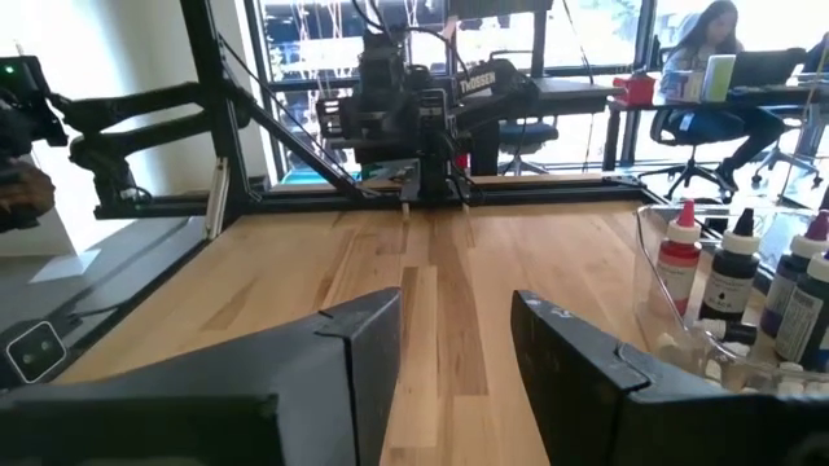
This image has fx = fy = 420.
- To get my fingers lined up with the bottles near (738,277), which way and how far do I move sideways? [cm] Tell me briefly.
- Relative to the jaws, the side-to-side position of the bottles near (738,277) is 27.2 cm right.
- how far do I still have to push forward to be even with the bottles near (738,277)
[cm] Tell me briefly.
- The gripper's remaining advance to be level with the bottles near (738,277) is 23.9 cm.
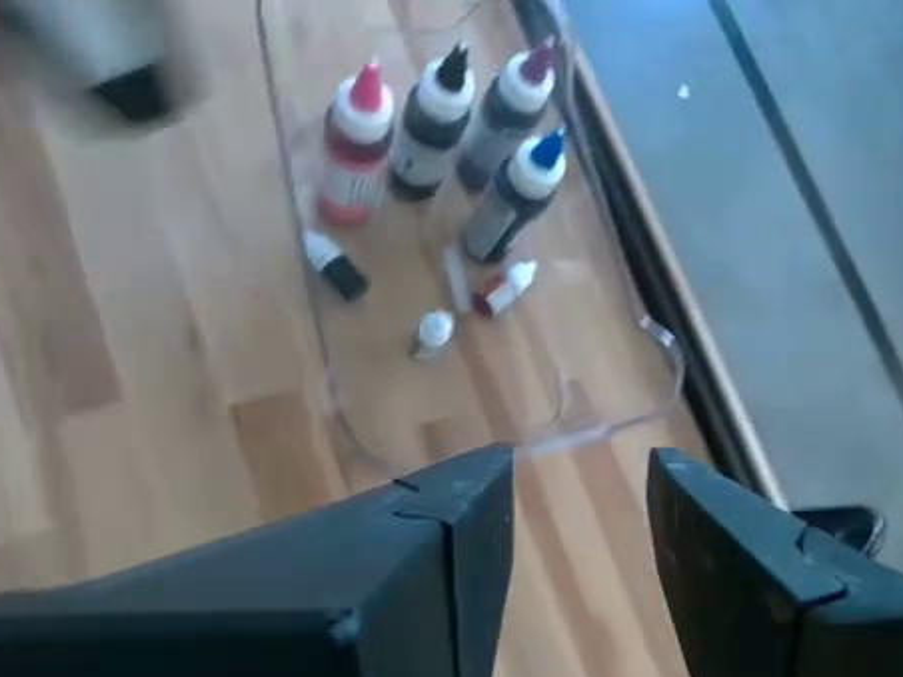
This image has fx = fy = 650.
- To get my fingers lined up with the tub near (402,262), which way and how far do I move sideways? [cm] Tell me briefly.
- Relative to the jaws, the side-to-side position of the tub near (402,262) is 8.9 cm left.
- how far do I still have to push forward to be even with the tub near (402,262)
[cm] Tell me briefly.
- The gripper's remaining advance to be level with the tub near (402,262) is 29.9 cm.
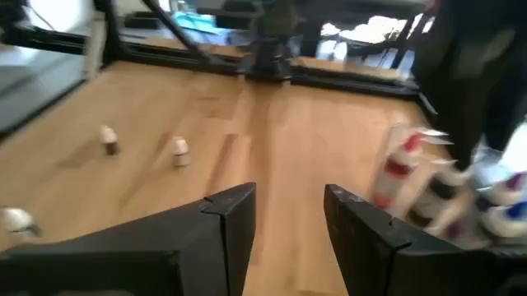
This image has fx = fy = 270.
- To get my fingers lined up with the tub near (445,189), which way and how far do I move sideways? [cm] Tell me briefly.
- Relative to the jaws, the side-to-side position of the tub near (445,189) is 20.4 cm right.
- how far do I still have to push forward to be even with the tub near (445,189)
[cm] Tell me briefly.
- The gripper's remaining advance to be level with the tub near (445,189) is 18.7 cm.
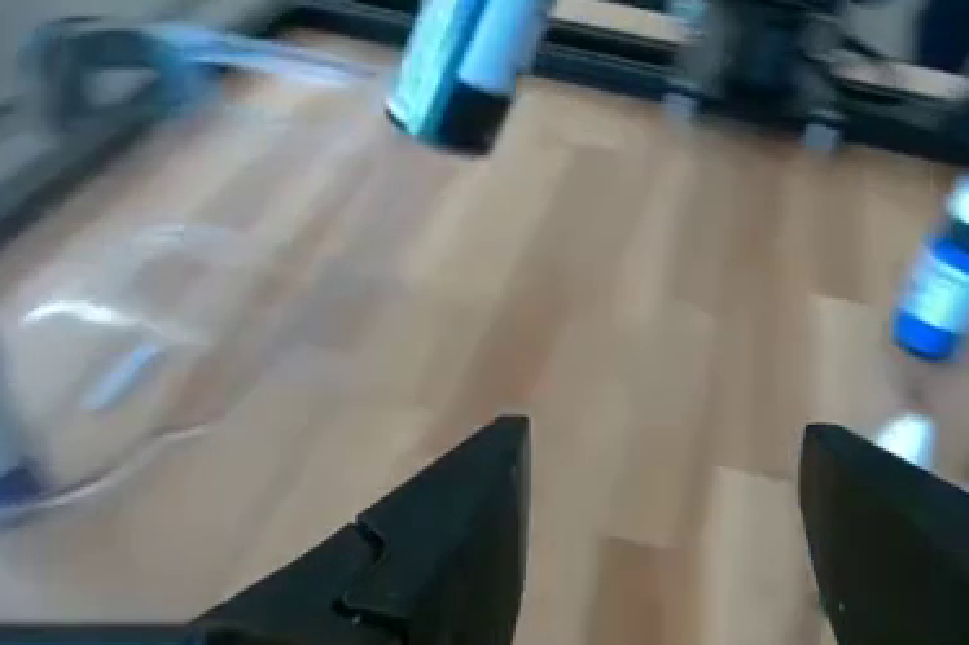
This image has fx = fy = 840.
- To get my fingers lined up with the bottle near (475,14), which way and how far do I move sideways? [cm] Tell me briefly.
- Relative to the jaws, the side-to-side position of the bottle near (475,14) is 4.9 cm left.
- how far do I still have to push forward to be even with the bottle near (475,14)
[cm] Tell me briefly.
- The gripper's remaining advance to be level with the bottle near (475,14) is 16.7 cm.
